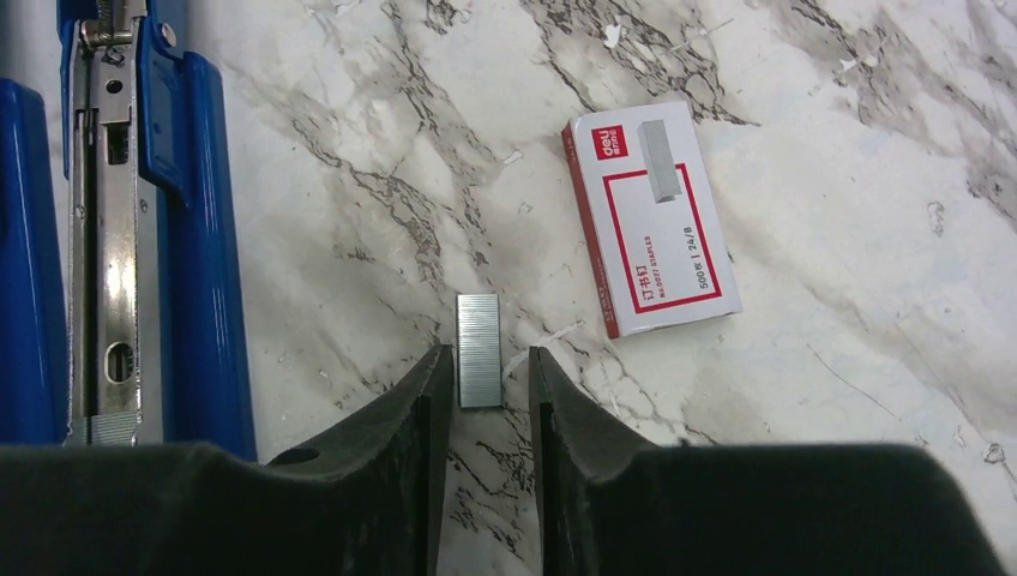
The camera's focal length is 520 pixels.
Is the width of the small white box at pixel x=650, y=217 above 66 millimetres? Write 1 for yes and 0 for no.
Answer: 0
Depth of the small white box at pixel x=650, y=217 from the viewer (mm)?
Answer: It's about 156 millimetres away.
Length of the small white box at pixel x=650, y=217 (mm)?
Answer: 68 millimetres or so.
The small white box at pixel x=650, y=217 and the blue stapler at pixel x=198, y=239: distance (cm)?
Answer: ~13.0 centimetres
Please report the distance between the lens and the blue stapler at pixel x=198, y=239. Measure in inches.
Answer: Maybe 5.7 inches.
